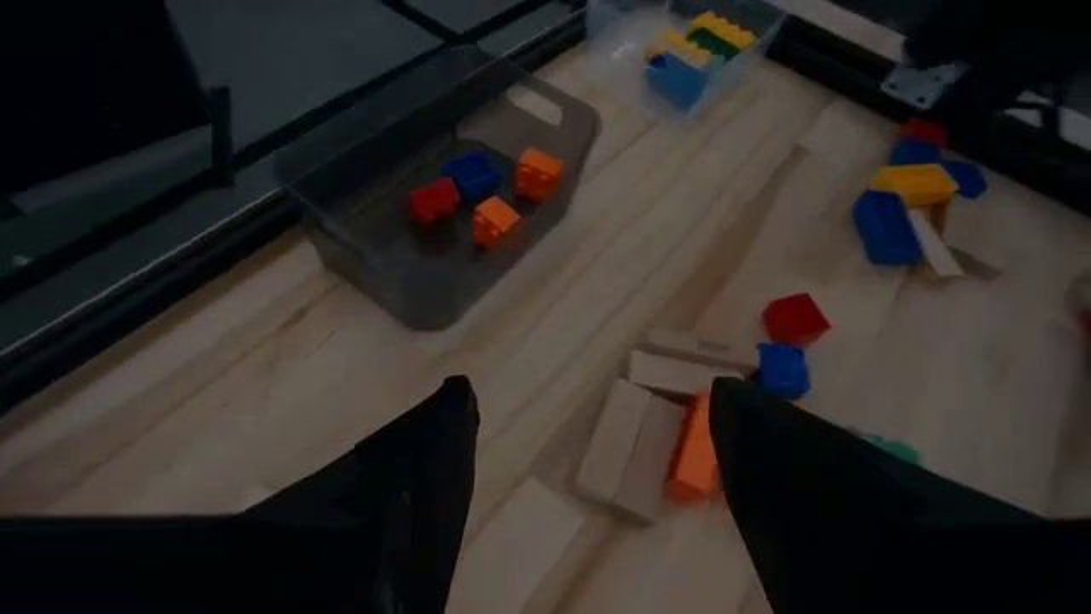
(1) Within the frame, could more equal-width items be lined up side by side to the left of the small red cube brick seen at (x=796, y=323) than to its right?
[a] yes
[b] no
Solution: a
(2) A hand reaching in from which edge of the photo is more likely to knock the yellow brick seen at (x=917, y=181), right or left?
[a] left
[b] right
Solution: b
(3) Which way should the camera pan to bring the blue brick seen at (x=880, y=215) to the centre of the view, left or right?
[a] left
[b] right
Solution: b
(4) If this image were displayed normally, would the small red cube brick seen at (x=796, y=323) show up on the left or right half?
[a] right
[b] left
Solution: a
